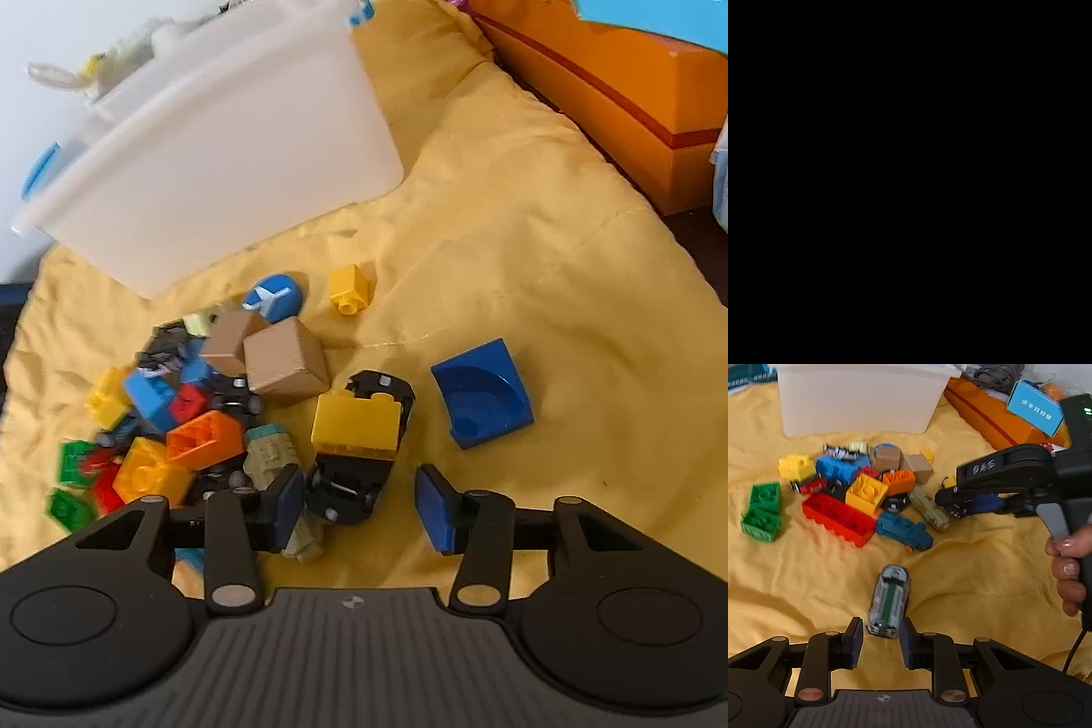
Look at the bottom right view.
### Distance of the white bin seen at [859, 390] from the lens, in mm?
about 257 mm

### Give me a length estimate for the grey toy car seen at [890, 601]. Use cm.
about 6.1 cm

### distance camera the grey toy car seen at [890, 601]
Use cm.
about 18.6 cm

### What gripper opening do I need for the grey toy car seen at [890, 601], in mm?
about 27 mm

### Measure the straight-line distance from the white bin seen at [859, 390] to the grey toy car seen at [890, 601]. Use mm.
about 274 mm

